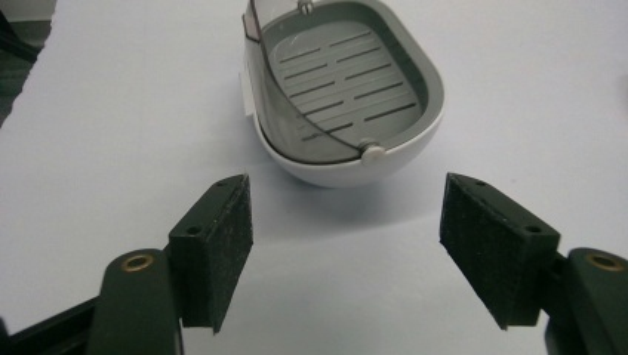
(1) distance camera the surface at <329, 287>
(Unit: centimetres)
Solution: 14.0 cm
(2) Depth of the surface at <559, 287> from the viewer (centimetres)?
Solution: 6.2 cm
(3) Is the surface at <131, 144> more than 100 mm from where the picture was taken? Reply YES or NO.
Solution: YES
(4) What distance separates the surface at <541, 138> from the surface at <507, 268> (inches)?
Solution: 7.2 in
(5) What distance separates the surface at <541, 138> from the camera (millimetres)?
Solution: 210 mm
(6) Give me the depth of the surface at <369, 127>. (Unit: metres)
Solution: 0.152 m
